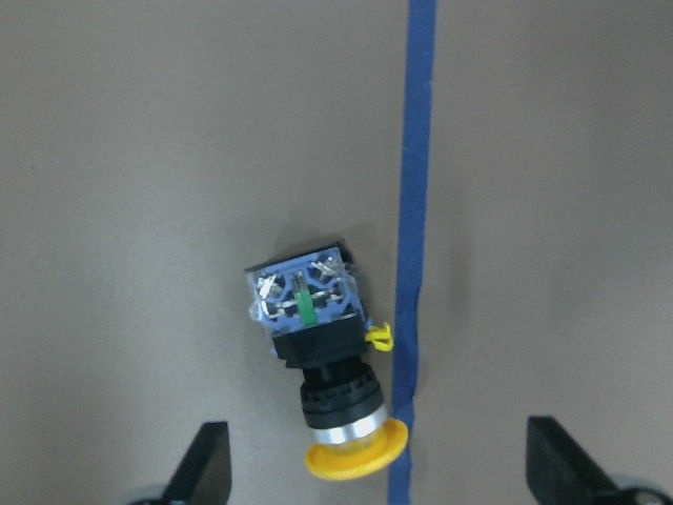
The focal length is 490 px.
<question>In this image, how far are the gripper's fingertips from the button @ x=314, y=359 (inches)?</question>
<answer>1.2</answer>
